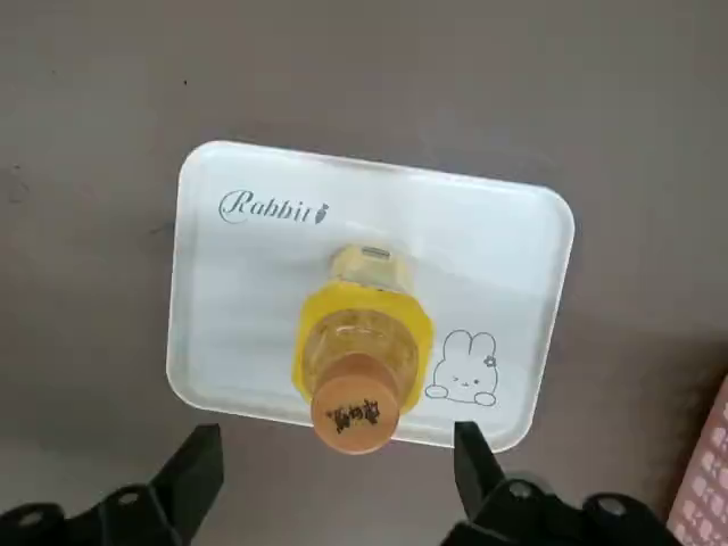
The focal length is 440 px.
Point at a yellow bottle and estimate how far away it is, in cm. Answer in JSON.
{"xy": [365, 332], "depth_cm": 17.0}
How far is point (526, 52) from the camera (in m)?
0.32
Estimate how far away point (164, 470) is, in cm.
11.2
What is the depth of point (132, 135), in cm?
34.5
